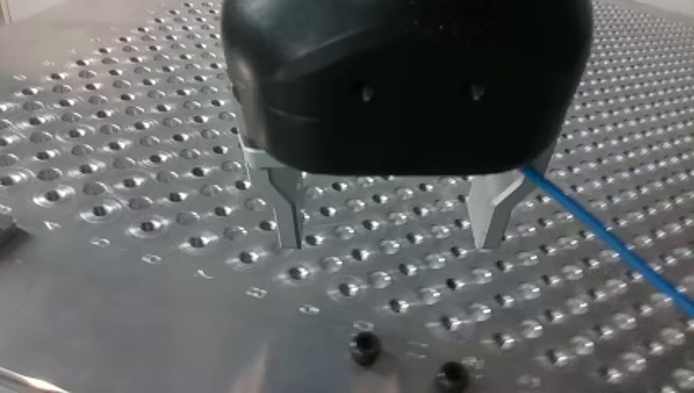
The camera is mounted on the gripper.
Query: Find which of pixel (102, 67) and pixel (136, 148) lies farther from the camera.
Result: pixel (102, 67)
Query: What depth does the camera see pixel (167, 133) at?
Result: The depth is 24.0 centimetres.
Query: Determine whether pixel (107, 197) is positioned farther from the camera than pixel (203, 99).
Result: No
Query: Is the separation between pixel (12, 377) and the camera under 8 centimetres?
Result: No
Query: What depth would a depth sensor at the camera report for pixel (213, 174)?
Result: 22.4 centimetres or so.
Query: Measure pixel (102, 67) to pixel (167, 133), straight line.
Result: I get 7.3 centimetres.
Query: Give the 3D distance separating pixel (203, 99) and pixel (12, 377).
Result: About 17.1 centimetres.
